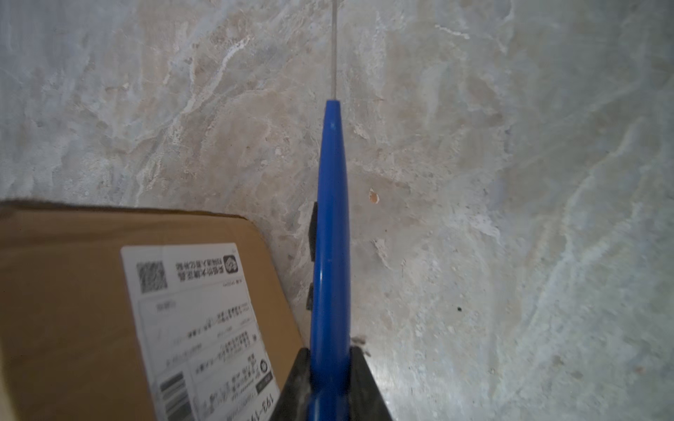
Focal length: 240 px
the white printed label located at (204, 320) vs the thin metal blade located at (334, 56) nearer: The white printed label
the white printed label located at (204, 320) → the thin metal blade located at (334, 56) length: 20.8 centimetres
est. distance point (539, 218) to point (113, 335): 24.7 centimetres
point (98, 360) depth: 8.4 centimetres
farther item, point (539, 218) vs point (170, 234): Point (539, 218)
